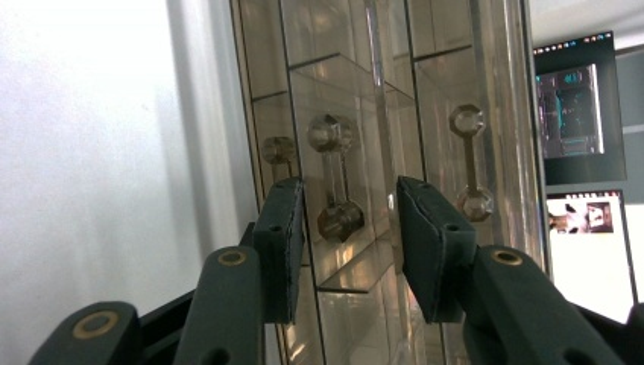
(1) which is nearer, the surface at (x=245, y=37) or the surface at (x=286, y=195)
Solution: surface at (x=286, y=195)
(2) Report the point-to-point distance between the surface at (x=356, y=190) and the surface at (x=286, y=195). [centimetres]
Solution: 2.2
(3) Is the camera more than 5.1 centimetres away from the surface at (x=418, y=165)?
Solution: yep
(4) How far from the camera would you say the surface at (x=356, y=190) is? [centimetres]
Solution: 10.0
